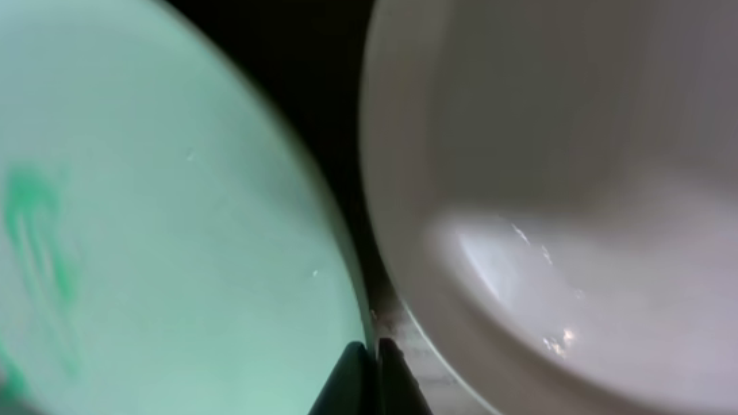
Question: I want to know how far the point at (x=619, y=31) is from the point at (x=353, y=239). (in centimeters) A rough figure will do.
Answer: about 8 centimeters

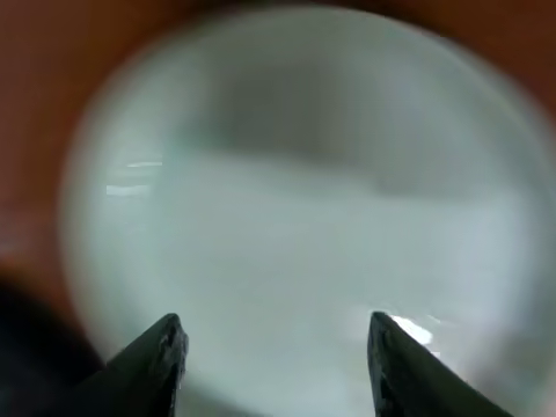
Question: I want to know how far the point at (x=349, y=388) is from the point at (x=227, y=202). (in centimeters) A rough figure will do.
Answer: about 10 centimeters

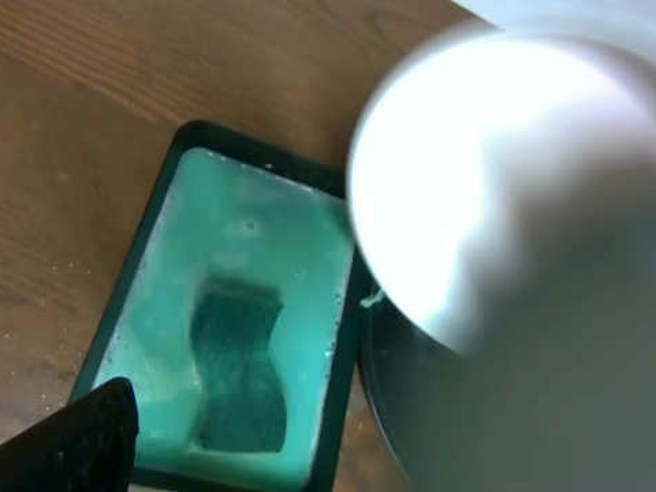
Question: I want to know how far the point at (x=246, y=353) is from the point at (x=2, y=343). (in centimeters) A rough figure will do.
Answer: about 17 centimeters

